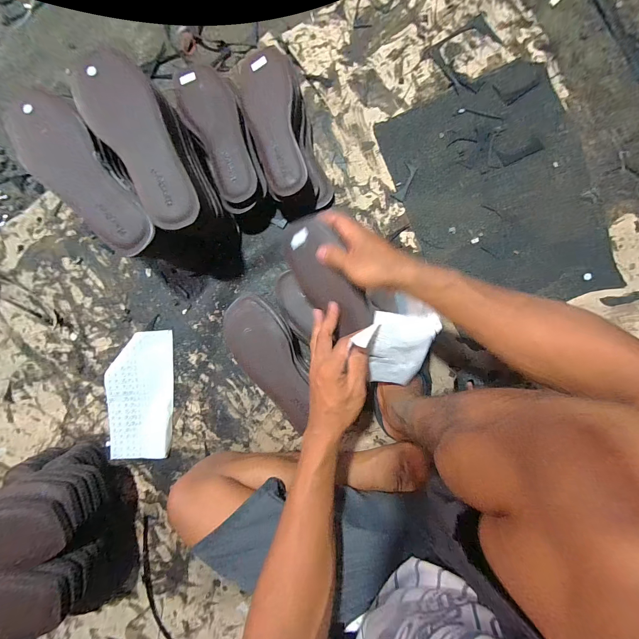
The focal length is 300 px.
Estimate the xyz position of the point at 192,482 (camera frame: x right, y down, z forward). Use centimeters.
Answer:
(-19.0, 24.4, 44.8)

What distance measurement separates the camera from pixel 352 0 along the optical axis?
1.721 feet

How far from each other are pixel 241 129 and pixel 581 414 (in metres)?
0.541

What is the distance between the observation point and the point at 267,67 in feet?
1.521

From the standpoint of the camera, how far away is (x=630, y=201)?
47.6 centimetres

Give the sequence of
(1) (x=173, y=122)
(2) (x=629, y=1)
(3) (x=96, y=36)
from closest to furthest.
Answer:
(1) (x=173, y=122) → (2) (x=629, y=1) → (3) (x=96, y=36)

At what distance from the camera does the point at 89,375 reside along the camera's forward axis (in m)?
0.577

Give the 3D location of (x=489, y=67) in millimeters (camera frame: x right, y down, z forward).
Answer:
(283, -419, 497)

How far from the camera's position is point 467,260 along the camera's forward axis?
1.746 feet

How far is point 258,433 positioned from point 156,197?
0.423 meters

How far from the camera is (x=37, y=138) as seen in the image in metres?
0.391

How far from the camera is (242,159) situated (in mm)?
469

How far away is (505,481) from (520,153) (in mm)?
543

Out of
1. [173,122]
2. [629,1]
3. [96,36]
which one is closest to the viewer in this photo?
[173,122]

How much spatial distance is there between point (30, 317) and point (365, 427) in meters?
0.677

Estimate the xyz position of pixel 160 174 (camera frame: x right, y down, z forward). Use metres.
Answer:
(-0.208, -0.189, 0.389)

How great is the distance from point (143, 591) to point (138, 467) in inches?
9.44

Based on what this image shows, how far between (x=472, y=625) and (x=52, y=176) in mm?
648

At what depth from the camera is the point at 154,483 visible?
0.571 metres

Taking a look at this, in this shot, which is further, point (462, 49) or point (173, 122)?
point (462, 49)

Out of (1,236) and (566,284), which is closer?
(566,284)

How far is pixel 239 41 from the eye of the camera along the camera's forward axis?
21.50 inches

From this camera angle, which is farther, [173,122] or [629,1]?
[629,1]
